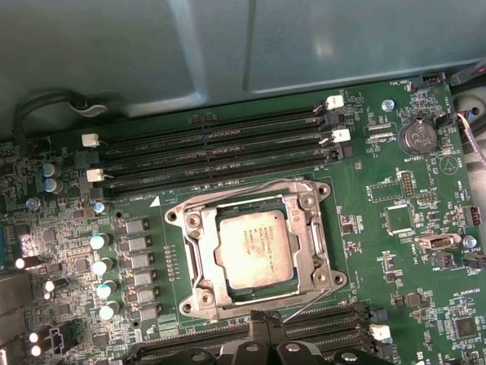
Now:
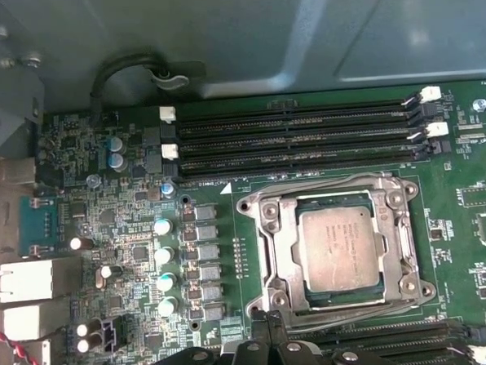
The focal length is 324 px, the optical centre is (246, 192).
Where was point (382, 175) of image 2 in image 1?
[295, 179]
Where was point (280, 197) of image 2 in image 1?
[203, 206]
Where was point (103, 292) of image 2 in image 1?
[52, 302]
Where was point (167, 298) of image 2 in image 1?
[109, 302]
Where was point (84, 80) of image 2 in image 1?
[6, 117]
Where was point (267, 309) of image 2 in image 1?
[197, 307]
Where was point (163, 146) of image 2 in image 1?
[88, 172]
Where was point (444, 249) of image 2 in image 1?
[355, 241]
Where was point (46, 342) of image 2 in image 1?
[2, 350]
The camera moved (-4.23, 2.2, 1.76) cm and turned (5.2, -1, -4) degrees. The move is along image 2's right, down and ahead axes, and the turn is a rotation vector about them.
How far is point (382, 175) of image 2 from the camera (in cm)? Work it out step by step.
In image 1: (295, 179)
Lens distortion: small
With the camera's turn undone = (295, 179) rotated by (-5.2, 1, 4) degrees = (301, 212)
Parallax in x = 301 - 382 = -81 px
Pixels from centre = 301 - 246 = 55 px
Depth = (focal length * move right - pixels from centre * move ahead) / parallax = (324 * (-4.23) - 55 * 1.76) / (-81) = (-1370.52 - 96.8) / (-81) = -1467.32 / (-81) = 18.1 cm
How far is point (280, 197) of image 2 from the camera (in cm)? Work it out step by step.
In image 1: (203, 206)
Lens distortion: small
With the camera's turn undone = (203, 206) rotated by (-5.2, 1, 4) degrees = (207, 233)
Parallax in x = 207 - 280 = -73 px
Pixels from centre = 207 - 246 = -39 px
Depth = (focal length * move right - pixels from centre * move ahead) / parallax = (324 * (-4.23) - (-39) * 1.76) / (-73) = (-1370.52 - (-68.64)) / (-73) = -1301.88 / (-73) = 17.8 cm
